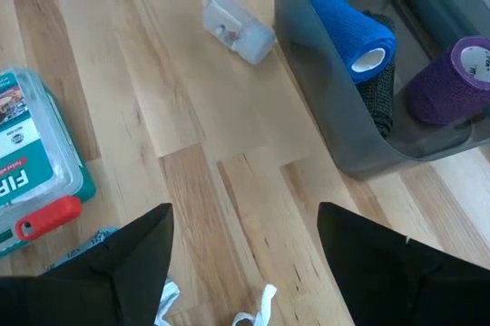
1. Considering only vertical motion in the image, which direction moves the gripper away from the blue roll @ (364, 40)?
Down.
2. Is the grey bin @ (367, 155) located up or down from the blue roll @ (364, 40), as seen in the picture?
Down.
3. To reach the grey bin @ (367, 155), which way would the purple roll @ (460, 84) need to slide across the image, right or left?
Left.
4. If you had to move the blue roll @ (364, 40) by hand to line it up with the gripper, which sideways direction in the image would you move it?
Left.
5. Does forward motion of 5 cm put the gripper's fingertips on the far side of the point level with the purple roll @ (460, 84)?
No.
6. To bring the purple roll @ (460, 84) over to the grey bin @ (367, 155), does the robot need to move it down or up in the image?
Down.
